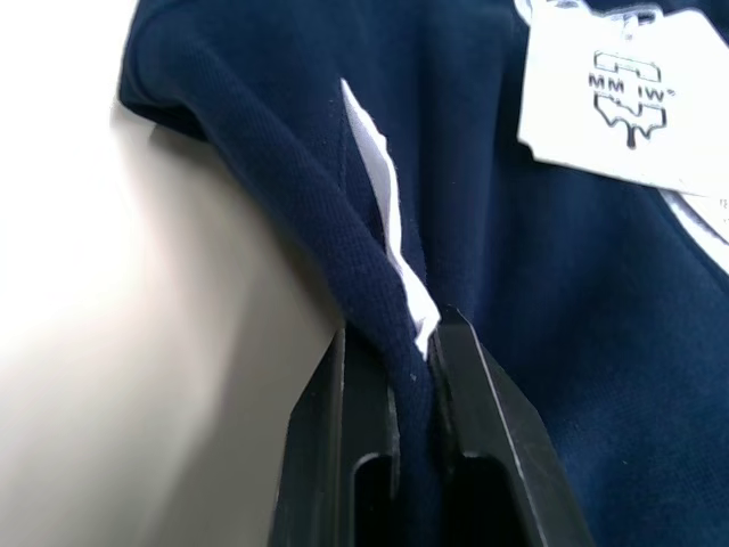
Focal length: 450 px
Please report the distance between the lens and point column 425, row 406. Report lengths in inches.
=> 2.6in
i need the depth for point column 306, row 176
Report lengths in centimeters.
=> 8.0cm
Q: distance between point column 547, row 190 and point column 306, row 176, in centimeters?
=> 6.5cm
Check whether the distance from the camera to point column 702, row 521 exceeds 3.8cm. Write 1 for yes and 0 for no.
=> 1
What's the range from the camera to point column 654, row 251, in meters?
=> 0.104m
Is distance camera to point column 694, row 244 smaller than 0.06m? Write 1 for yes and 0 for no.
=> 0
